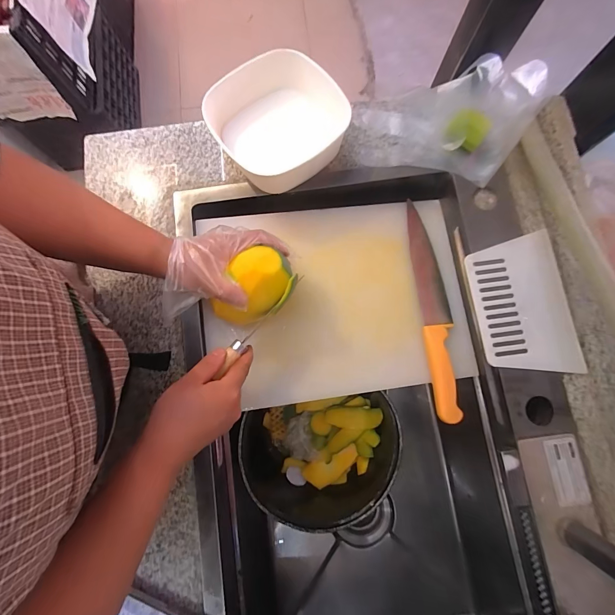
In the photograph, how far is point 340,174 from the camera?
461mm

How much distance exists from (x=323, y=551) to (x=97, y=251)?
618 millimetres

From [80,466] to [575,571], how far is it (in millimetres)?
497

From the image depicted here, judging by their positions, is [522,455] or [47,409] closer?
[47,409]

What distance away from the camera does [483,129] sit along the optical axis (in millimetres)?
410

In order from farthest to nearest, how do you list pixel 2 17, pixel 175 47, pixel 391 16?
pixel 175 47, pixel 391 16, pixel 2 17

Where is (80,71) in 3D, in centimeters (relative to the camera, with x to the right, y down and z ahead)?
(-75.0, -77.8, 104.8)

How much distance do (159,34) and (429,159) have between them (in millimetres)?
1916

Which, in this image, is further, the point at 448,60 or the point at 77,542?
the point at 448,60

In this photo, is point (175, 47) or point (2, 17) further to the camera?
point (175, 47)

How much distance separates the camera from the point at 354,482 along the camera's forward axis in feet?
1.848

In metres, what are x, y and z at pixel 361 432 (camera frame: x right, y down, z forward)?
(0.097, 0.222, 0.566)

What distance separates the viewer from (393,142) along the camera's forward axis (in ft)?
1.528

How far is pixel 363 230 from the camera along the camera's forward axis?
47.7 centimetres

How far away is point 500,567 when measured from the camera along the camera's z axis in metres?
0.510

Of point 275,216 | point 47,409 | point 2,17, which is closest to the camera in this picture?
point 47,409

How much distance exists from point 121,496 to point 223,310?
20.0 centimetres

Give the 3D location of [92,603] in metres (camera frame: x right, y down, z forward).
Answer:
(-0.149, 0.205, 0.220)

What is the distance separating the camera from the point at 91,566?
0.725 feet

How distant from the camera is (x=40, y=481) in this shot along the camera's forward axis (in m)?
0.173

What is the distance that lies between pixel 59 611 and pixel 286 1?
2188 millimetres

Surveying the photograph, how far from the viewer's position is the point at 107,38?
1255mm

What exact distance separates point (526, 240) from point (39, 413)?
52.2 cm
